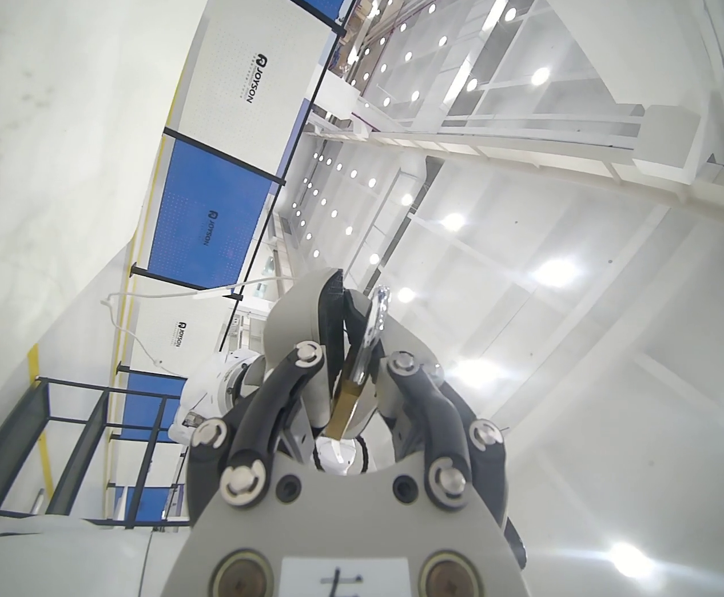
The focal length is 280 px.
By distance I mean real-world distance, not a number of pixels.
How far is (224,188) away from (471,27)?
9458 mm

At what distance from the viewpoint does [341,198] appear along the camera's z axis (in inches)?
506.87

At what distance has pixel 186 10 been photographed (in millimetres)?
306

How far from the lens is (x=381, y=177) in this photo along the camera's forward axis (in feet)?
35.939

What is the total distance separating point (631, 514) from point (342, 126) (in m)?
15.040

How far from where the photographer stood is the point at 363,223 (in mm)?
11444

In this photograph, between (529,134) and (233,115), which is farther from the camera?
(529,134)

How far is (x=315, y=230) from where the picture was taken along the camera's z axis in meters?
13.935

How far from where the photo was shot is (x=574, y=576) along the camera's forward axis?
3.965 meters

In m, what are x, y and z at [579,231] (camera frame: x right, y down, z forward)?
(4.175, -1.280, 5.217)

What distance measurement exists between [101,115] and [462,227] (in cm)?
812.2

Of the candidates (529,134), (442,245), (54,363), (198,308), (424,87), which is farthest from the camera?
(424,87)

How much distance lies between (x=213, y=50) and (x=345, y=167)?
1189.3 cm

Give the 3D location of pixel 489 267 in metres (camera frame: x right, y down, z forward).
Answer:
(3.076, -0.737, 6.647)

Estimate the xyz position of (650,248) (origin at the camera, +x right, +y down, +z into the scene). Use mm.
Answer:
(4619, -799, 4196)

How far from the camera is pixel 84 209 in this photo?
0.871 ft

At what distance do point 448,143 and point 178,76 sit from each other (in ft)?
27.268

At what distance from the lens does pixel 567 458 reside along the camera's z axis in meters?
4.515

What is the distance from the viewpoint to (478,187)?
7374 mm

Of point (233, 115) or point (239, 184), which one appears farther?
point (239, 184)

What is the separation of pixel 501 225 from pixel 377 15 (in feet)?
38.375

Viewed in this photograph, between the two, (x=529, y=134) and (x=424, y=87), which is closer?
(x=529, y=134)

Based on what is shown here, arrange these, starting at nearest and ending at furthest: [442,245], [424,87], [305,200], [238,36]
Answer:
1. [238,36]
2. [442,245]
3. [424,87]
4. [305,200]
